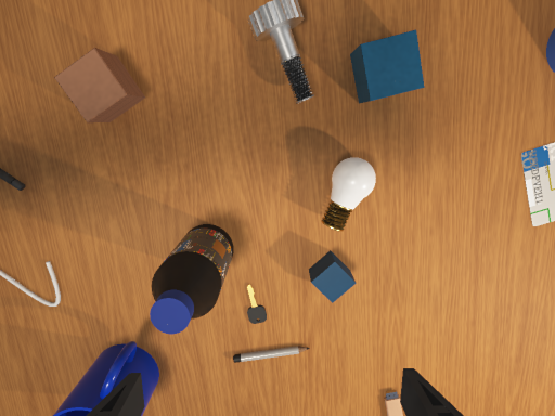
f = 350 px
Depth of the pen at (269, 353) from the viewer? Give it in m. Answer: 0.424 meters
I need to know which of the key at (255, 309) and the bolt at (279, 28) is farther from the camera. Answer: The key
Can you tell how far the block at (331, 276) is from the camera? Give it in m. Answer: 0.372 meters
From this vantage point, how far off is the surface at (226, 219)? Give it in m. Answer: 0.393 meters
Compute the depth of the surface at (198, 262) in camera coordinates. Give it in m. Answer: 0.298 meters
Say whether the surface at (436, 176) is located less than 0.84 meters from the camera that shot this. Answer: Yes
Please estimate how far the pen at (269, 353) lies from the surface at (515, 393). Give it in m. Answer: 0.315 meters
